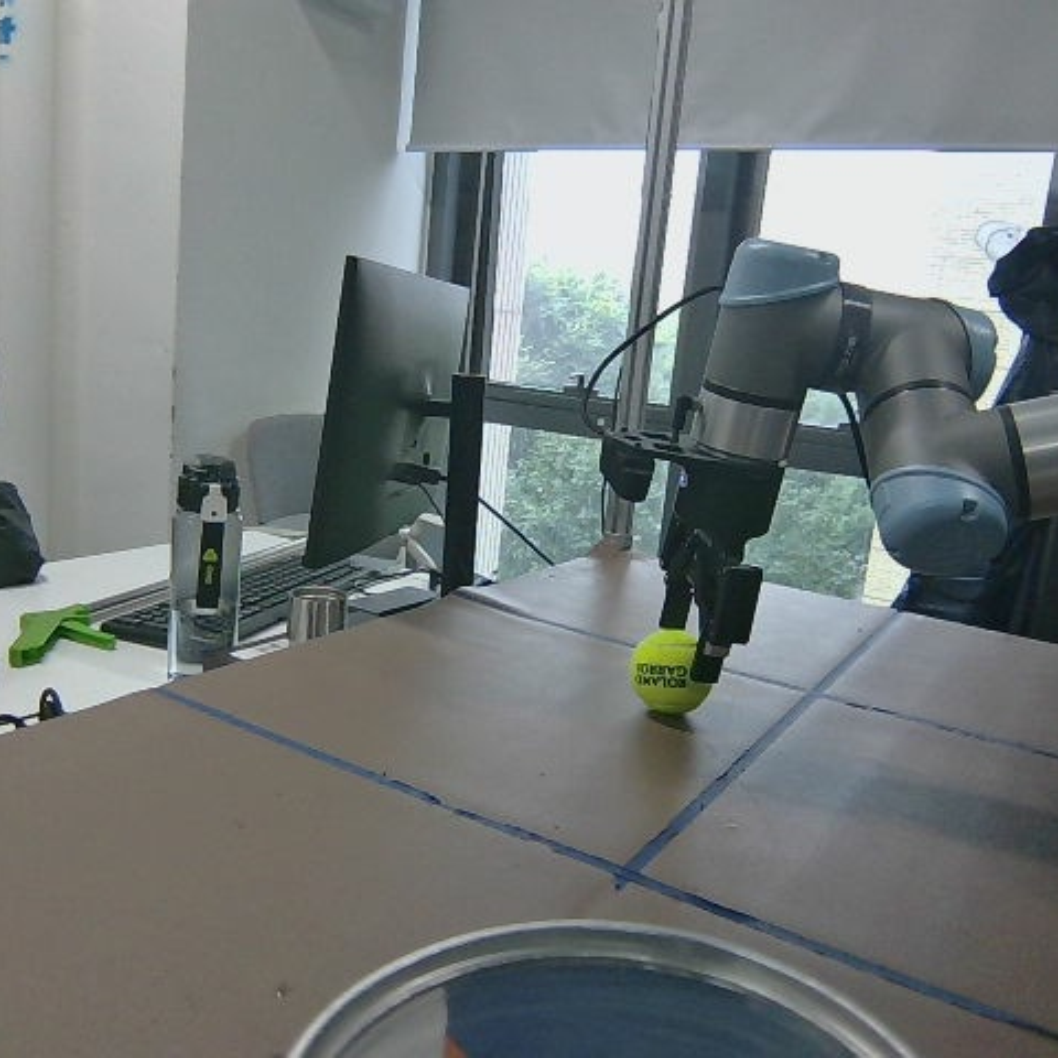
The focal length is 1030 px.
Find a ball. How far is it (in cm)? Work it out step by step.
Position in the image: (660, 671)
Edge pixels: (655, 634), (680, 712)
Span in pixels = sqrt((680 - 655)**2 + (712 - 634)**2) = 82 px
Real span ~ 6.4 cm
Distance from the camera = focal length * real span / span in pixels = 1030 * 6.4 / 82 = 80.4 cm
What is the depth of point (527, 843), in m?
0.600
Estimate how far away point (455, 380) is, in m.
1.238
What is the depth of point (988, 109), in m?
2.233
